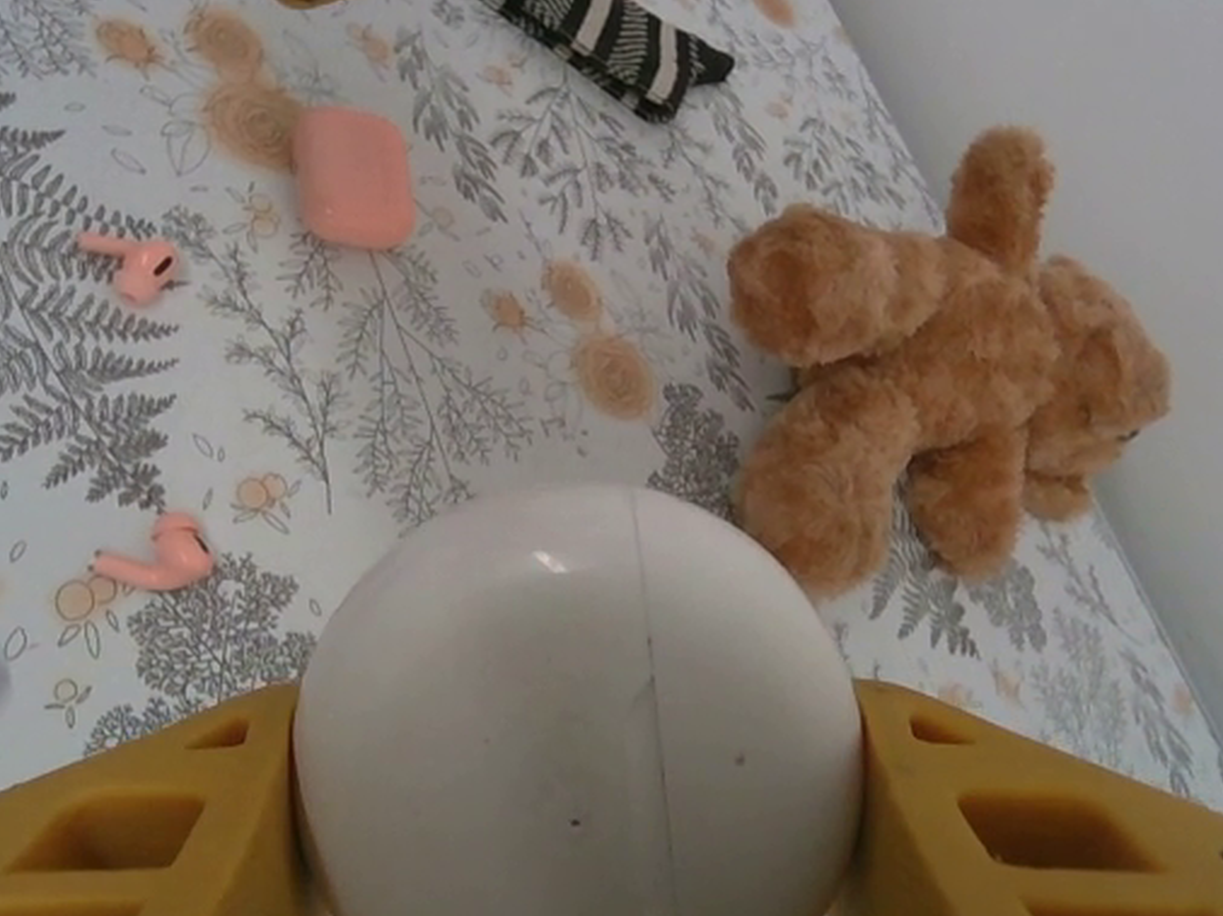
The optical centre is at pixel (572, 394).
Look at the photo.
Operator: so where's the salmon-pink earbud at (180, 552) relative to the camera? x, y, z please, in millimetres, axes x forward, y left, z up.
Robot: (272, 112, -45)
Operator: What is the 3D position of the teddy bear relative to the camera, given as x, y, z in millimetres with axes x forward, y left, z up?
Robot: (429, -177, 13)
